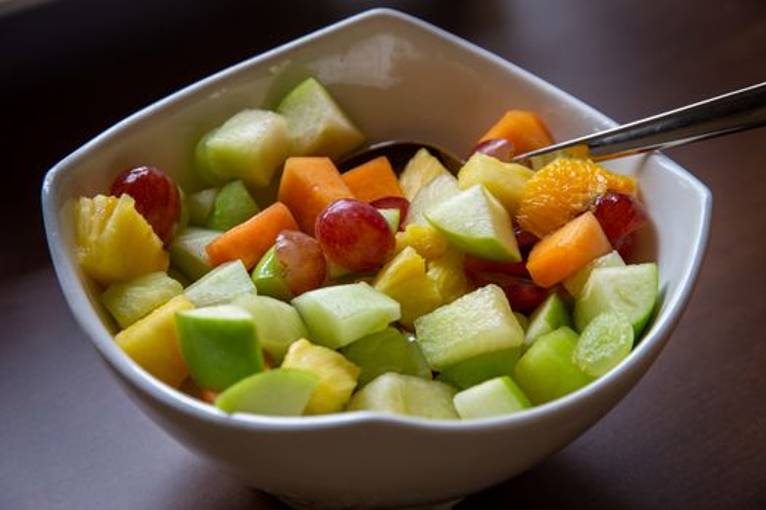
the red grape at 353,235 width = 0.7 inches
Euclidean the pineapple chunk at 158,343–the bowl interior at 381,104 = 5.7 inches
estimated width of the pineapple chunk at 158,343 = 0.7 inches
the bowl interior max extent = 8.1 inches
